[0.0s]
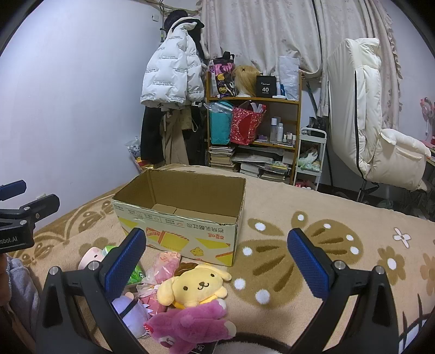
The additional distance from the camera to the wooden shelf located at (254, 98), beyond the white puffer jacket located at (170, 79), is 146mm.
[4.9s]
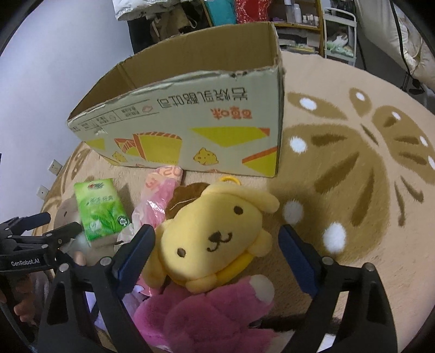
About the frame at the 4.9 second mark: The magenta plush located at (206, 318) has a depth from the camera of 67mm.
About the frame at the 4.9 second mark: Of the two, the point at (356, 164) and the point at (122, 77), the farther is the point at (122, 77).
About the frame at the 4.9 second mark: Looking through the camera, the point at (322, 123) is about 172mm away.
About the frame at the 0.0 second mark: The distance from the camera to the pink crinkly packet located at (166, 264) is 256mm.
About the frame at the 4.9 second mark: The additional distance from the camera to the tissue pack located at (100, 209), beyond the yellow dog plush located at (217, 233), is 46mm.
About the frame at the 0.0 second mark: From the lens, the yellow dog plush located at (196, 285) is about 202mm away.
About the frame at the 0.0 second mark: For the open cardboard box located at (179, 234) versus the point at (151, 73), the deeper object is the point at (151, 73).
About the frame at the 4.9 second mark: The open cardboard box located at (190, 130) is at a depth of 118mm.
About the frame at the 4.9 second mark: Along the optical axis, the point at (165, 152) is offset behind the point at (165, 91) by 73mm.
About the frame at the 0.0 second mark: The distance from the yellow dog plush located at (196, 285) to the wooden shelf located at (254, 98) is 1136mm.
